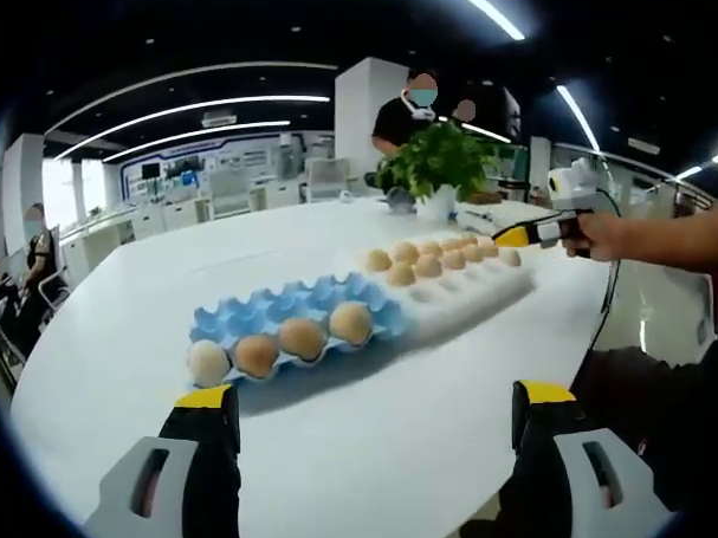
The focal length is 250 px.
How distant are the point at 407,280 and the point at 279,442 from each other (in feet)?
0.821

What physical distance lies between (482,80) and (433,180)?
3.928 metres

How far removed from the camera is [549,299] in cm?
33.4

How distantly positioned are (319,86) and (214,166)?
3.324 metres

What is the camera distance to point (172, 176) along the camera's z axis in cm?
415.4

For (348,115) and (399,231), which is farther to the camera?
(348,115)

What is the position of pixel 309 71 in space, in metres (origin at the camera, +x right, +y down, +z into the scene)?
(-0.903, -3.385, 3.264)

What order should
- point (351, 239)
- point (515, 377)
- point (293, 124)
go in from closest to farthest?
point (515, 377)
point (351, 239)
point (293, 124)

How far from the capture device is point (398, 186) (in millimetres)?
933

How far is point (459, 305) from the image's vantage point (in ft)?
0.948

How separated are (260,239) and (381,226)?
0.354 meters

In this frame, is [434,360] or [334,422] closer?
[334,422]

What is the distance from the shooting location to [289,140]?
17.827 feet

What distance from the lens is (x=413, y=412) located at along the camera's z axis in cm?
18.6

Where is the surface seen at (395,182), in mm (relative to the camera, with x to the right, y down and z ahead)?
(139, -333, 921)

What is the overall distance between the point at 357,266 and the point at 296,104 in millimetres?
6309

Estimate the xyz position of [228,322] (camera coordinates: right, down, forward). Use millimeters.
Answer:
(-146, 59, 250)

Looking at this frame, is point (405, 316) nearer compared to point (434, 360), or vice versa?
point (434, 360)

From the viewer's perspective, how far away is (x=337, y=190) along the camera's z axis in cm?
296.4

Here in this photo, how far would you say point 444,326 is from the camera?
0.283 m

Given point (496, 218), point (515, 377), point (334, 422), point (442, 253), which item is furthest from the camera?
point (496, 218)

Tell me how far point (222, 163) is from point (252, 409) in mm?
6779

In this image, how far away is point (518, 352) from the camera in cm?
23.6
